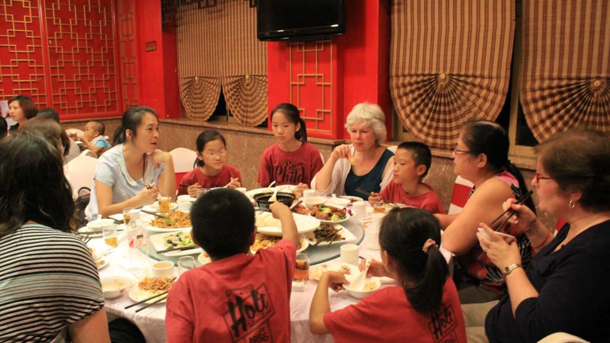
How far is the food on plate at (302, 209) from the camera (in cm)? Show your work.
Endpoints: (293, 206), (310, 214)
Physical span ≈ 10.1 cm
Apparent span = √((310 - 293)² + (214 - 206)²) = 19 px
Focal length ≈ 470 px
Distance = focal length · physical span / apparent span = 470 · 10.1 / 19 = 249.8 cm
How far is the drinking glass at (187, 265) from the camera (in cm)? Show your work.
Endpoints: (179, 257), (179, 275)
Physical span ≈ 7.0 cm
Apparent span = 275 - 257 = 18 px
Distance = focal length · physical span / apparent span = 470 · 7.0 / 18 = 182.8 cm
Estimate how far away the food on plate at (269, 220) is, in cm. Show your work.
Endpoints: (255, 223), (280, 223)
Physical span ≈ 11.3 cm
Apparent span = 280 - 255 = 25 px
Distance = focal length · physical span / apparent span = 470 · 11.3 / 25 = 212.4 cm
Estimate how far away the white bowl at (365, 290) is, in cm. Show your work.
Endpoints: (345, 291), (379, 279)
Physical span ≈ 13.3 cm
Apparent span = √((379 - 345)² + (291 - 279)²) = 36 px
Distance = focal length · physical span / apparent span = 470 · 13.3 / 36 = 173.6 cm
